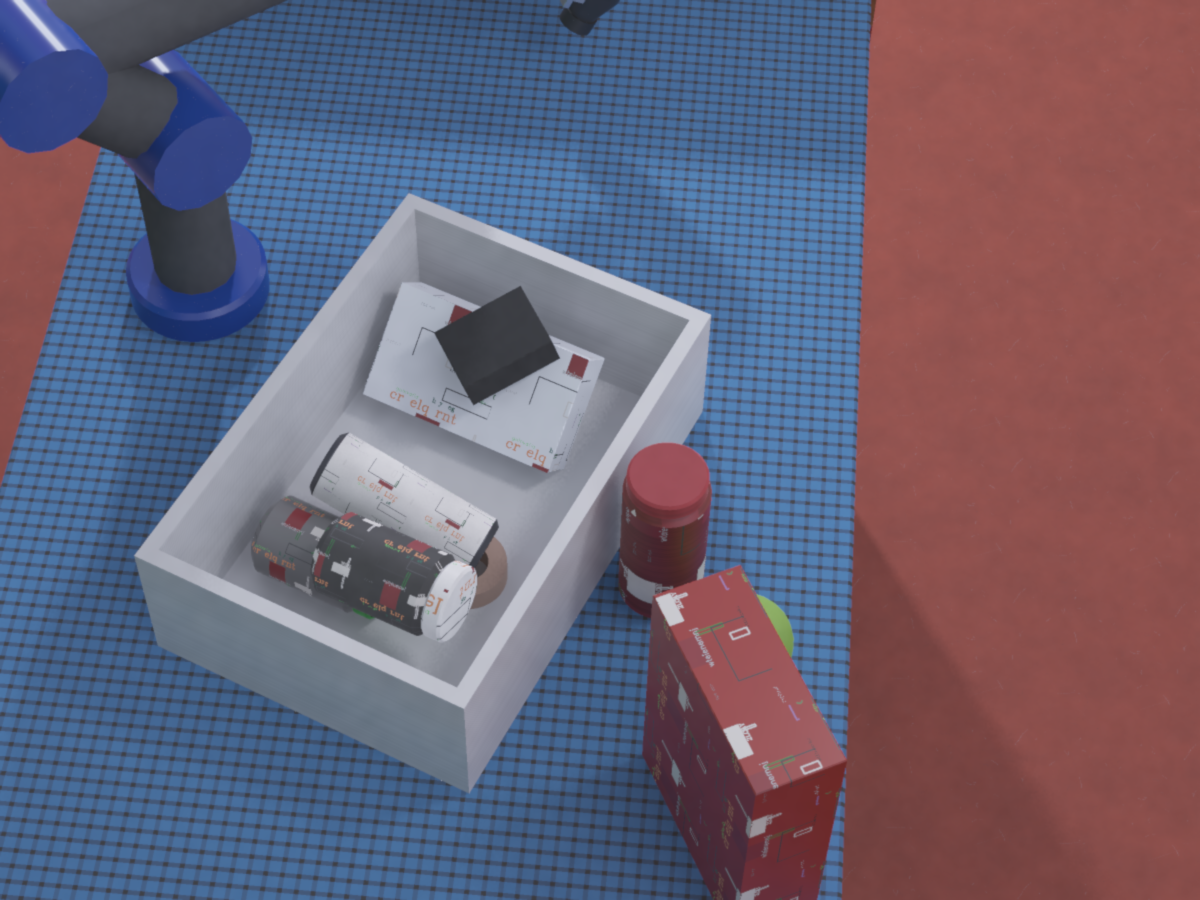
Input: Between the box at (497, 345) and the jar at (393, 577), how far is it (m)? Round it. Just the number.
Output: 0.2
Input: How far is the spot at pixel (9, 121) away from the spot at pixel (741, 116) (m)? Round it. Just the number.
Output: 0.7
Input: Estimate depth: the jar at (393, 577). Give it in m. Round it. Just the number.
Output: 1.6
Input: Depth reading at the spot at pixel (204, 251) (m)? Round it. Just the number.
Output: 1.8
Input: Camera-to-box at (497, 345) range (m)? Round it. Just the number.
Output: 1.7
